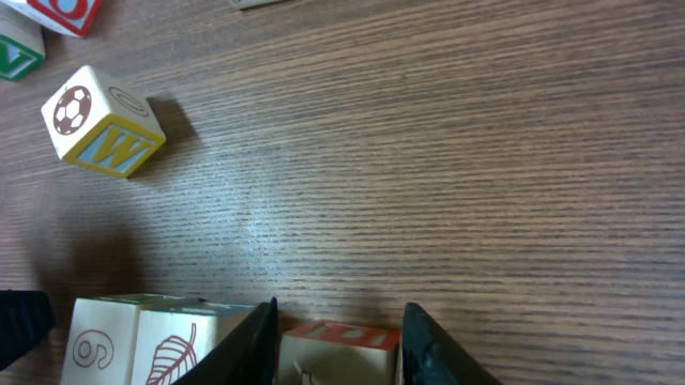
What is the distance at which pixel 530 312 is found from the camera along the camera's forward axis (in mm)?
101

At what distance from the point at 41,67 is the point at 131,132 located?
4.56 inches

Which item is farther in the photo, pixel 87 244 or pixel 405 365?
pixel 87 244

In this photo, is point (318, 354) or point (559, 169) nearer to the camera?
point (318, 354)

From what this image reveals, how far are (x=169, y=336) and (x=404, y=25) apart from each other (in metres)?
0.13

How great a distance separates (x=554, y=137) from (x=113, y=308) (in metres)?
0.15

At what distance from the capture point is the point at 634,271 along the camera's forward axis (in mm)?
96

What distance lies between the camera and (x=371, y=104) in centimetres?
13.1

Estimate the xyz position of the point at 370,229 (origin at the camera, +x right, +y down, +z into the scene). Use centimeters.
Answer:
(1.1, 1.3, 12.1)

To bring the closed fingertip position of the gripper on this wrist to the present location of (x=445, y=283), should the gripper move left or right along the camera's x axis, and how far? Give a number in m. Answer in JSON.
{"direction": "right", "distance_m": 0.034}

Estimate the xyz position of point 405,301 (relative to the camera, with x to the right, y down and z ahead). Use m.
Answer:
(0.021, 0.036, 0.113)

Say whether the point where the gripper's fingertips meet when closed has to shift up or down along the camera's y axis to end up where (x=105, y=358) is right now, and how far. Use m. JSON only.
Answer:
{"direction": "down", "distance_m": 0.018}

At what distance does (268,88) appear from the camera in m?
0.15

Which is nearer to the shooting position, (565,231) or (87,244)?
(565,231)

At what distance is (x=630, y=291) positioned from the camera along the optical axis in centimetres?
9.5

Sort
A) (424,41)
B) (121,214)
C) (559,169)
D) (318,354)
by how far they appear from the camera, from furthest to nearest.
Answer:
(121,214)
(424,41)
(559,169)
(318,354)

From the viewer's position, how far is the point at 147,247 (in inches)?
5.89

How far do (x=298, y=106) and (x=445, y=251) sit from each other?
0.261 ft

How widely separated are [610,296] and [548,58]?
7.6 cm

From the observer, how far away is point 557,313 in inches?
3.90

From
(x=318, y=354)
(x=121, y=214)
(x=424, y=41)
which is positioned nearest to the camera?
(x=318, y=354)

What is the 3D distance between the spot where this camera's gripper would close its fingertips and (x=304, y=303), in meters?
0.03

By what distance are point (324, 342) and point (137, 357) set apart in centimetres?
6.1

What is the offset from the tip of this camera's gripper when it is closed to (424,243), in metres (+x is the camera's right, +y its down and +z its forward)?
(0.028, -0.018, 0.020)

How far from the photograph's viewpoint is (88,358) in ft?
0.36

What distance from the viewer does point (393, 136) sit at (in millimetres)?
126

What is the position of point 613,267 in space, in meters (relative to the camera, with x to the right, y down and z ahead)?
(0.078, 0.022, 0.097)
